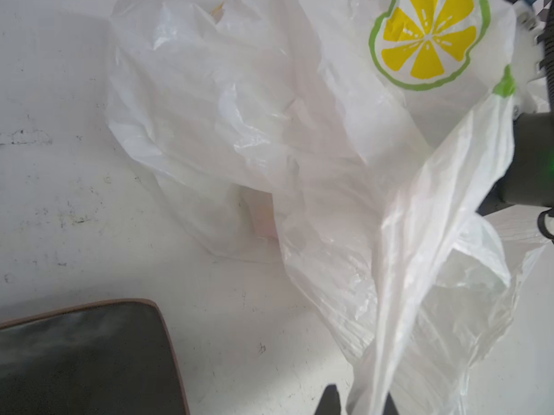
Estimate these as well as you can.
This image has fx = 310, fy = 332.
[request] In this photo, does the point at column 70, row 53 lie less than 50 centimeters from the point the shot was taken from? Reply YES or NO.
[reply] YES
